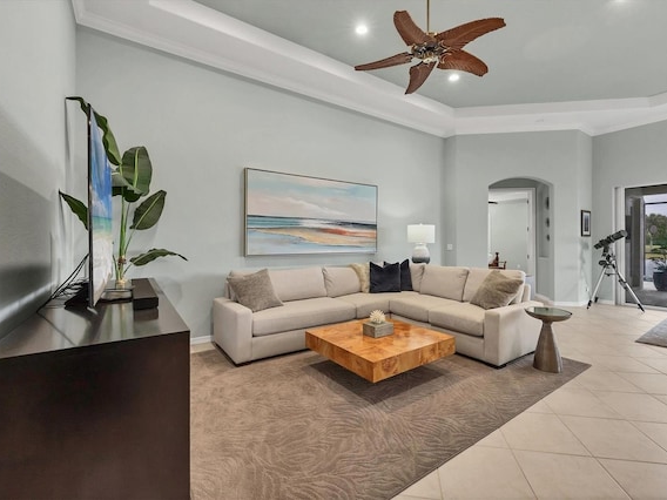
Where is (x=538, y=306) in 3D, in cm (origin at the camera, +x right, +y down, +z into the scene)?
(209, 58, 327)

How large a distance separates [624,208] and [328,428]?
708 centimetres

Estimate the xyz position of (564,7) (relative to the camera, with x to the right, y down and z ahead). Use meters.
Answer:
(2.33, -2.45, 3.23)

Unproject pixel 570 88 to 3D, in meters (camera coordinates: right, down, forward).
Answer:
(3.70, -2.52, 4.98)

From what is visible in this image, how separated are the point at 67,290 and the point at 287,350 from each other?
6.40ft

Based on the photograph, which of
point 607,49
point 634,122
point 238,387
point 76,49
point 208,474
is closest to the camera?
point 208,474

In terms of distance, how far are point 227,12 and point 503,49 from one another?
3253mm

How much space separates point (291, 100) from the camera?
456cm

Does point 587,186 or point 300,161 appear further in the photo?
point 587,186

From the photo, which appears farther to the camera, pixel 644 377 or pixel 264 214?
pixel 264 214

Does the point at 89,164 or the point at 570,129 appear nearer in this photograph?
the point at 89,164

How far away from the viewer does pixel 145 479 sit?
3.54ft

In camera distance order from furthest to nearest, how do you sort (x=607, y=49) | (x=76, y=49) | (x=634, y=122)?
(x=634, y=122)
(x=607, y=49)
(x=76, y=49)

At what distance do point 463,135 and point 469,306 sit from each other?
3.95m

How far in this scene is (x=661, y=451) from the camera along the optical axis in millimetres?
1876

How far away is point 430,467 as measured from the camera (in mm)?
1785

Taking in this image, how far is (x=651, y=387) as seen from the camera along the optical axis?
2668 millimetres

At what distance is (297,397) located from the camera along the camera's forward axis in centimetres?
257

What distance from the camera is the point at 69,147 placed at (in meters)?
3.06

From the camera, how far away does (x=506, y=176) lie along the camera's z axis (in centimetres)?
611

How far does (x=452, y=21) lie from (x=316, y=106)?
204 centimetres

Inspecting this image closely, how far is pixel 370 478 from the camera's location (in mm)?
1718

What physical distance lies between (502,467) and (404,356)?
0.93m
